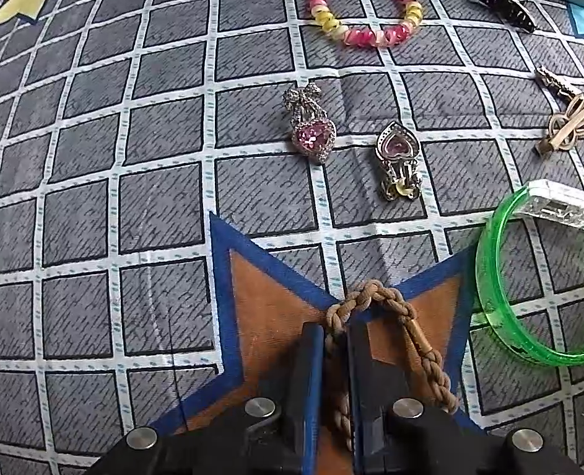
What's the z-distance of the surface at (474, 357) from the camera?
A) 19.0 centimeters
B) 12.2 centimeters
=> B
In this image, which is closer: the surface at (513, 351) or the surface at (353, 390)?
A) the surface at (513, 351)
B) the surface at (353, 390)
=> B
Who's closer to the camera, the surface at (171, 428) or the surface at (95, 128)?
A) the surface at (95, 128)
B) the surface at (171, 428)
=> B
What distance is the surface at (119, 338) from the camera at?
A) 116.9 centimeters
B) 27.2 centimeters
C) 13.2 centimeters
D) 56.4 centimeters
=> C
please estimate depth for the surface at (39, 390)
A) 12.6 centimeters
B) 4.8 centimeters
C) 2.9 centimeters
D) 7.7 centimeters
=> A
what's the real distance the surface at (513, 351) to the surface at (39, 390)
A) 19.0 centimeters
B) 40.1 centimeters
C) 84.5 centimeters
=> A
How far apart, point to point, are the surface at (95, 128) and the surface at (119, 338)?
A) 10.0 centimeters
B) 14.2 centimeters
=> A
